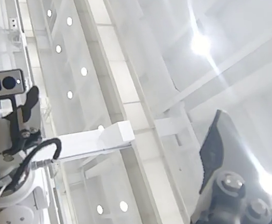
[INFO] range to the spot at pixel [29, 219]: 13.5 inches
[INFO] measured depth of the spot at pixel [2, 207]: 12.8 inches
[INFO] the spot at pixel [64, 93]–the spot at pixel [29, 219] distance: 302.1 inches
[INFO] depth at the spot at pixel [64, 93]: 302.6 inches
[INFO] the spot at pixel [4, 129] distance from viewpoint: 9.5 inches
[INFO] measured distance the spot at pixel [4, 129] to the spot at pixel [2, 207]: 6.0 inches
